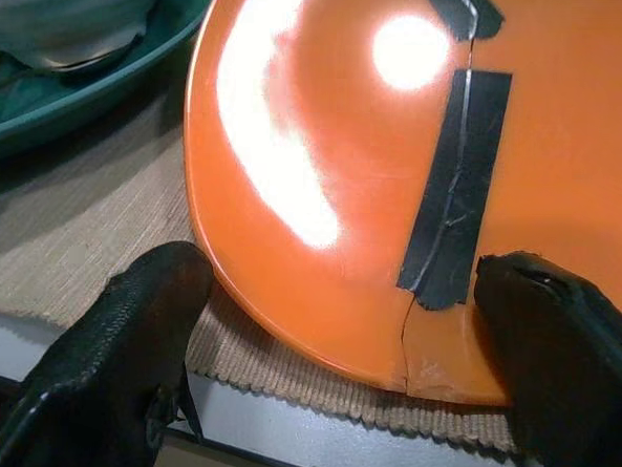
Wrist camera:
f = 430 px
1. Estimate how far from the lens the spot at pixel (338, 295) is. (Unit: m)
Approximately 0.105 meters.
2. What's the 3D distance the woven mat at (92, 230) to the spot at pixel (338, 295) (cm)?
Approximately 8.4 centimeters.
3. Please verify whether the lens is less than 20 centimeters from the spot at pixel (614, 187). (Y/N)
Y.
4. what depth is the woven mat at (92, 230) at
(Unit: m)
Approximately 0.135 meters.
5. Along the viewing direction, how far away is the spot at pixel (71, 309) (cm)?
Approximately 11.7 centimeters.
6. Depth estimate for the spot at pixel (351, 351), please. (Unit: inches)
Approximately 3.8 inches.
